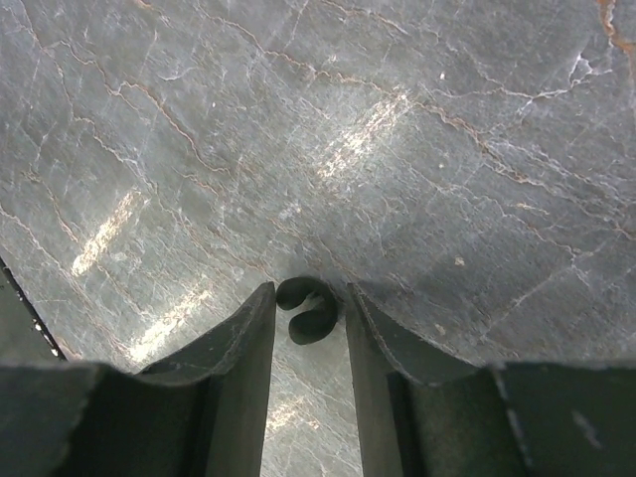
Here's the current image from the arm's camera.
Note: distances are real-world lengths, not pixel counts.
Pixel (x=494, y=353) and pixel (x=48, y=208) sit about 23.5 cm from each other.
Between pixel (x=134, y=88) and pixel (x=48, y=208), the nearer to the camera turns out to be pixel (x=134, y=88).
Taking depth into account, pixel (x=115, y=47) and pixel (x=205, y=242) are 10.1 cm apart.
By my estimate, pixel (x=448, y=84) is 12.8 cm from the camera.
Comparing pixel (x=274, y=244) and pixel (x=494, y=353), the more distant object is pixel (x=274, y=244).
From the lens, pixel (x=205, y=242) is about 17.7 cm away.
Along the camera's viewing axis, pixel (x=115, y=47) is 17.9 cm out.
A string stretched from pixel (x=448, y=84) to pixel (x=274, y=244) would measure 8.8 cm.
